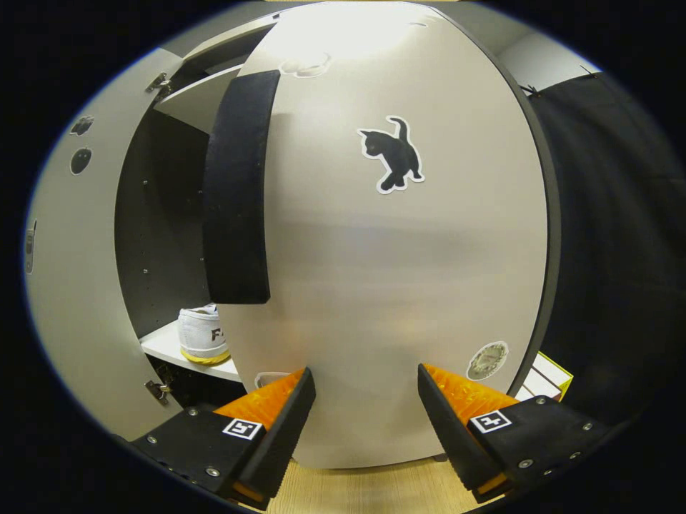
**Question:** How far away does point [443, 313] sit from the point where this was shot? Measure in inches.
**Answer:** 5 inches

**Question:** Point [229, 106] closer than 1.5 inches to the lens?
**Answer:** No

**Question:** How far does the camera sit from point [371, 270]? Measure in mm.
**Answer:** 134 millimetres

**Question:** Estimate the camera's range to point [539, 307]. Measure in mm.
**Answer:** 141 millimetres

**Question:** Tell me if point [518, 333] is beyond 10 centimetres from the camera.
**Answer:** Yes

